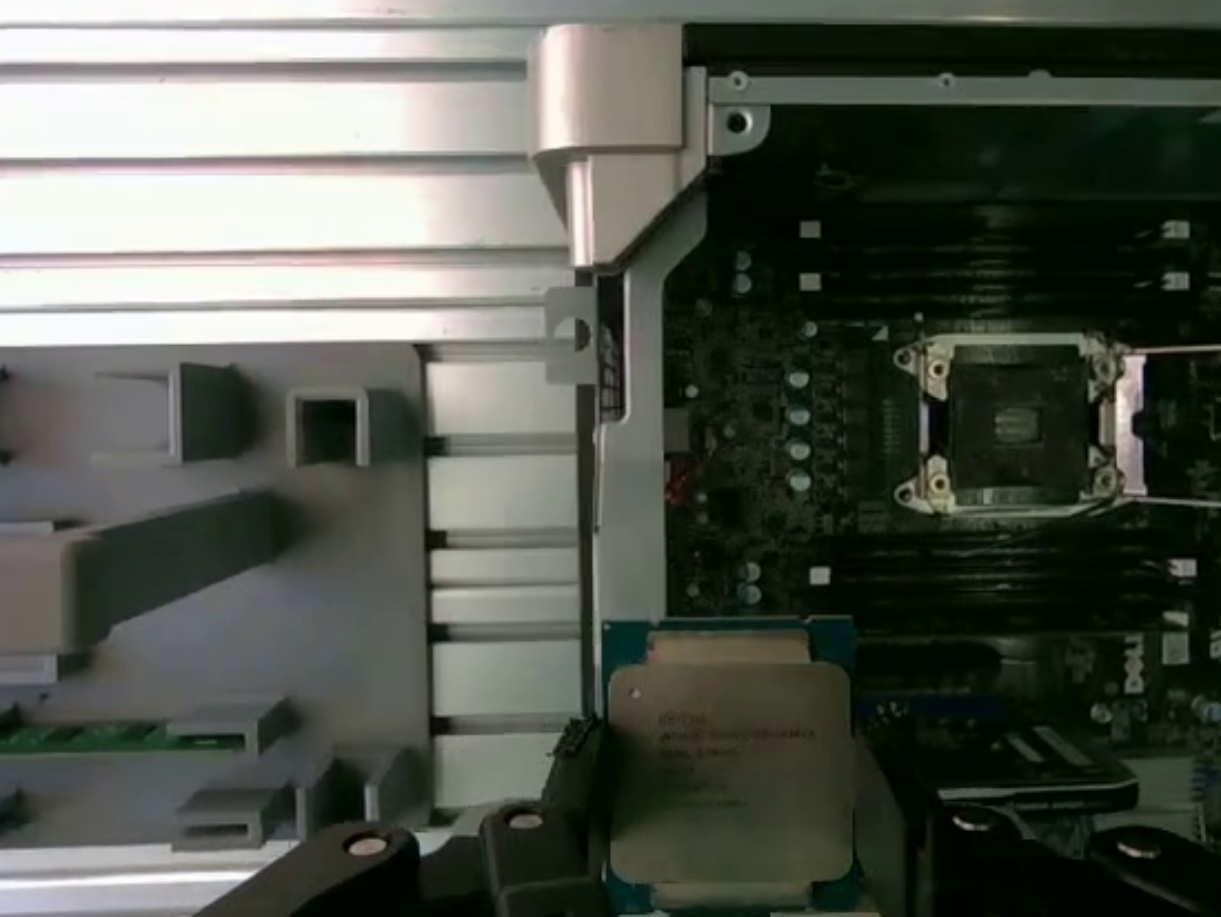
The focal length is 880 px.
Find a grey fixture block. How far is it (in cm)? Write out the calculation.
Location: (205, 398)
Edges: (172, 369), (172, 465)
Span in the image = 465 - 369 = 96 px
True span ≈ 3.5 cm
Distance from the camera = focal length · true span / span in the image = 880 · 3.5 / 96 = 32.1 cm
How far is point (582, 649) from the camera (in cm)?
36.2
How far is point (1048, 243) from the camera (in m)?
0.361
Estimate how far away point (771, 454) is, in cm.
36.0
